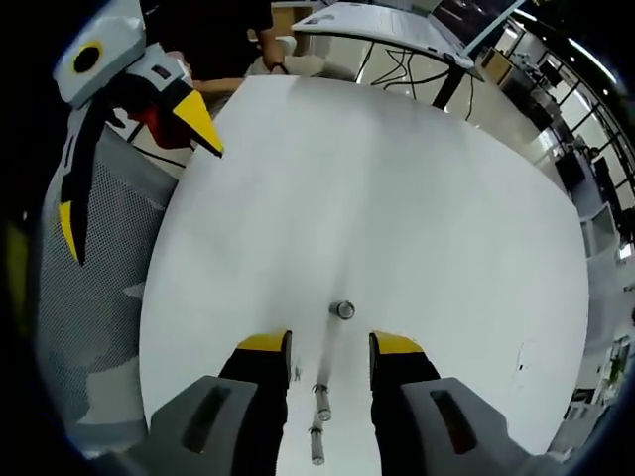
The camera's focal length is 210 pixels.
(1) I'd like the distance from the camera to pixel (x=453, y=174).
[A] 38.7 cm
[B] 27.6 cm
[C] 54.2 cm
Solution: [B] 27.6 cm
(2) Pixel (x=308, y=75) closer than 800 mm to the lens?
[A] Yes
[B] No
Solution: [A] Yes
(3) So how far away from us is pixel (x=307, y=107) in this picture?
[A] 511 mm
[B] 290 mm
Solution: [B] 290 mm
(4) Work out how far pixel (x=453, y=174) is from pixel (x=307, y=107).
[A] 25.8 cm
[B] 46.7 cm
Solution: [A] 25.8 cm
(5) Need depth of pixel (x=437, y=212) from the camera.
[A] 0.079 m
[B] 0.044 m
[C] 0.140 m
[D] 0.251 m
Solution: [D] 0.251 m
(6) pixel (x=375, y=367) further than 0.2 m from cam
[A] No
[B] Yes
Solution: [A] No
